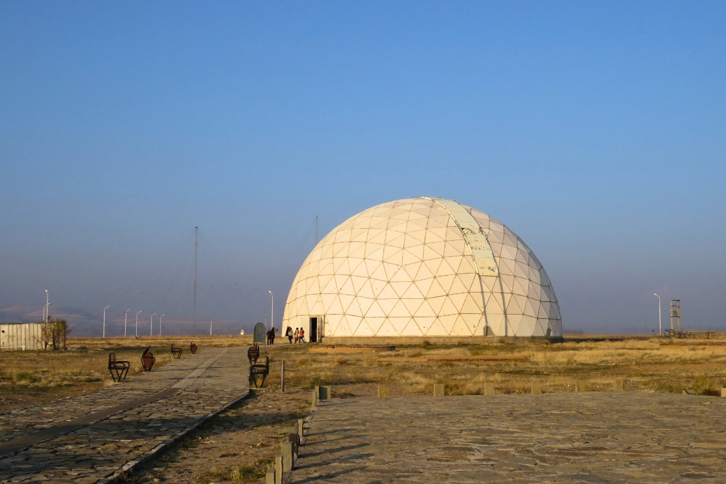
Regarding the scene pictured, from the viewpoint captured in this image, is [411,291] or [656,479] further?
[411,291]

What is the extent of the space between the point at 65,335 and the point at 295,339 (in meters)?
16.1

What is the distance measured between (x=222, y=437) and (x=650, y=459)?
6.42 metres

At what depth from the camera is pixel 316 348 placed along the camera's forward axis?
138ft

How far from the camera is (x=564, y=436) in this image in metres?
9.80

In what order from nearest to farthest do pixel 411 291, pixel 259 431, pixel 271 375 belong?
pixel 259 431
pixel 271 375
pixel 411 291

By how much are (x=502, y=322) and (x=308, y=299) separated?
46.4 feet

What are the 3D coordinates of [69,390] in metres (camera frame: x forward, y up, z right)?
(19.94, -4.13, -8.16)

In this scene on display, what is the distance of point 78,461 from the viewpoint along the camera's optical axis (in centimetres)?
877

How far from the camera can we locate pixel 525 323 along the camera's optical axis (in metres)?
48.6

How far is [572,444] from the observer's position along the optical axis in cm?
912

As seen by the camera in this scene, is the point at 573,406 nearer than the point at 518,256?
Yes

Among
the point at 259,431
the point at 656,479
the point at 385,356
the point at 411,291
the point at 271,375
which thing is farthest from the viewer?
the point at 411,291

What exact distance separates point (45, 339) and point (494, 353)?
31.5 meters

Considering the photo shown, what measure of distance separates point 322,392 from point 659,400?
697 cm

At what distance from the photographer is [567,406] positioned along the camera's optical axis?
13.5m

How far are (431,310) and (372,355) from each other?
12.4 metres

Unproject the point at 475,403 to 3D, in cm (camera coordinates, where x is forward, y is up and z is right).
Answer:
(1423, -321, 224)

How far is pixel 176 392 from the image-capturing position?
17.3 m

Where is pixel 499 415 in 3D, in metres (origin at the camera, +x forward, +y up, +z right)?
(12.23, -2.96, 2.33)

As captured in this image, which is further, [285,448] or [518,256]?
[518,256]

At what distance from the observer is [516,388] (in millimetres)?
17812

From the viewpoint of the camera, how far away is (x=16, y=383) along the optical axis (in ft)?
71.2
